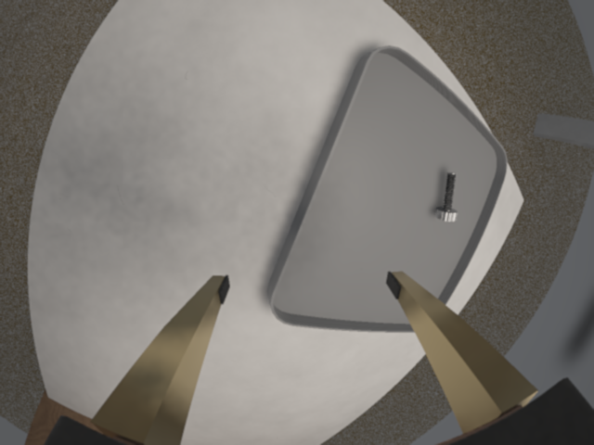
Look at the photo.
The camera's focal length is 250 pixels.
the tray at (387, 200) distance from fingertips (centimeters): 12.0
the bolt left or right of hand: right
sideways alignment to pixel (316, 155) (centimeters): right 1.0
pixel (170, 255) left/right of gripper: left
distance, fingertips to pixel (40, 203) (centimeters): 23.7
